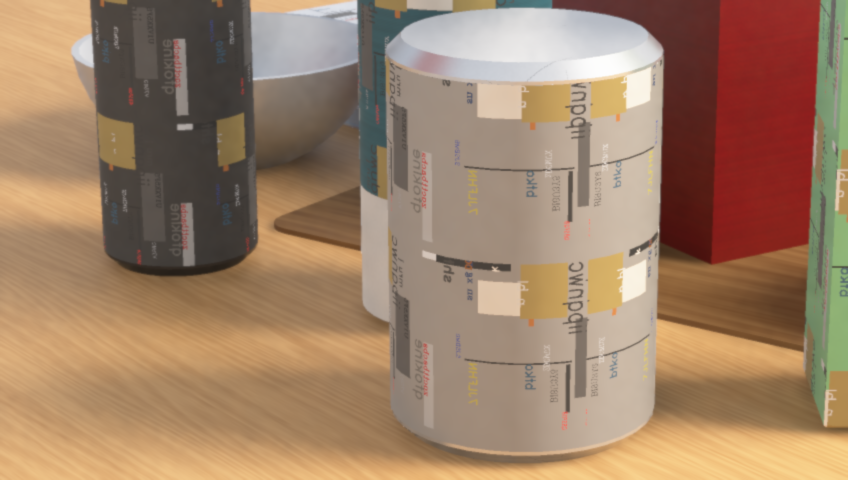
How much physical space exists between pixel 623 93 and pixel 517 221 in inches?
1.67

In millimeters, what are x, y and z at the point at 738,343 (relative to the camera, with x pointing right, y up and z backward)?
(96, -32, -671)

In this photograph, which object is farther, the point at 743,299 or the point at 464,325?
the point at 743,299

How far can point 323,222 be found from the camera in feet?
2.58

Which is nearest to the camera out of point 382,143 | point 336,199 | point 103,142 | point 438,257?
point 438,257

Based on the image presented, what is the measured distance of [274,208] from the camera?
0.81m

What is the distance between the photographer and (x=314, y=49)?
91.4 centimetres

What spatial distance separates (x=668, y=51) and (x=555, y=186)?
192 mm

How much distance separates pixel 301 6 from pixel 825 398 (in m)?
0.60

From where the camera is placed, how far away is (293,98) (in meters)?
0.82

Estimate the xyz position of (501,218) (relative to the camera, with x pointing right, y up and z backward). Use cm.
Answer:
(2.0, 0.6, -56.2)

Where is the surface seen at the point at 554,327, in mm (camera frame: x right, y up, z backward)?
(34, -23, -571)

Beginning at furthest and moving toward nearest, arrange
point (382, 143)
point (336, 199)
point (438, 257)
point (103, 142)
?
point (336, 199) > point (103, 142) > point (382, 143) > point (438, 257)

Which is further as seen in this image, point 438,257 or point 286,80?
point 286,80

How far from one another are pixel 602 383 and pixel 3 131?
1.351ft

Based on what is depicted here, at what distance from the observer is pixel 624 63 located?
1.838ft

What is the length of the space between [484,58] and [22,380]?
0.18 meters

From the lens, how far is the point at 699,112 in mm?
728

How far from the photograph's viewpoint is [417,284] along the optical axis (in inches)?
22.88

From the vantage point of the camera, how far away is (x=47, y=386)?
64.2 cm

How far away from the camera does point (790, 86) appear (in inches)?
28.89

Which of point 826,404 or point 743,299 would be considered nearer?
point 826,404
